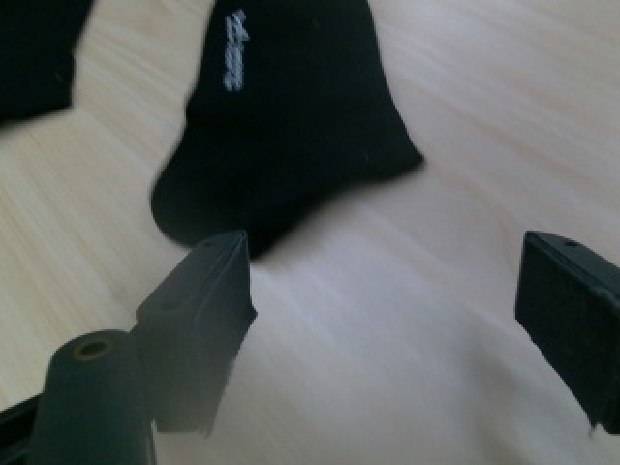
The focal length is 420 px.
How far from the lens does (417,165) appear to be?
0.514ft

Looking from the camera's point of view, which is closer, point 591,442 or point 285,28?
point 591,442

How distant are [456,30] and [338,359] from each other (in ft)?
0.527

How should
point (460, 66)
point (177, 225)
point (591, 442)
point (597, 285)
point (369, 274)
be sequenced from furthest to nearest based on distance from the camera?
point (460, 66) > point (177, 225) > point (369, 274) > point (591, 442) > point (597, 285)

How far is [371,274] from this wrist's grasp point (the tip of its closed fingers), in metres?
0.028

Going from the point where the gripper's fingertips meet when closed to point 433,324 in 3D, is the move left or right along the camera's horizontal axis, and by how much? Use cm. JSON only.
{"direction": "right", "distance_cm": 1.9}

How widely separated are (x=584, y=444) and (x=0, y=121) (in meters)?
0.257

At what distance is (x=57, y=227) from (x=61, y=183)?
2.2 centimetres

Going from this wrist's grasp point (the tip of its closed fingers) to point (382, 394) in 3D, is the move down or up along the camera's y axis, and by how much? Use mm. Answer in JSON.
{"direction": "down", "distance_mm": 40}

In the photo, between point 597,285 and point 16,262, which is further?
point 16,262

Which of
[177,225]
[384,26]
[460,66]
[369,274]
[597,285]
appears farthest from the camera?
[384,26]

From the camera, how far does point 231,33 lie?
0.691 ft

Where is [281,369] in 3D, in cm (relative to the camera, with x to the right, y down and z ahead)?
(-0.8, 4.1, 12.8)

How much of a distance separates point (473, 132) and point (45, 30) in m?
0.227

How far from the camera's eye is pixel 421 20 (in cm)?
19.9

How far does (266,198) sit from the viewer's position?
159mm

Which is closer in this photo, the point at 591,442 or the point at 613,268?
the point at 613,268

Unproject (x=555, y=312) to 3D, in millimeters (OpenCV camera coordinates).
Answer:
(50, 16, 81)

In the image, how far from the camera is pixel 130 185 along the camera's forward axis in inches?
6.81

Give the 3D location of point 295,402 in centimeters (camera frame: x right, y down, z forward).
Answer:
(-0.4, 4.9, 12.2)

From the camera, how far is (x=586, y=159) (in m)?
0.147

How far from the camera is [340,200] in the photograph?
154 millimetres

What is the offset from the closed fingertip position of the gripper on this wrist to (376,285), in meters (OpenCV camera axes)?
(0.003, 0.011, 0.025)

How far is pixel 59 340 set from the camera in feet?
0.473

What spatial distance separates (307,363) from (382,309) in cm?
2.9

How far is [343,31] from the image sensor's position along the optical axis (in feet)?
0.651

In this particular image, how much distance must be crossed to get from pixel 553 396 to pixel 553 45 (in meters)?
0.151
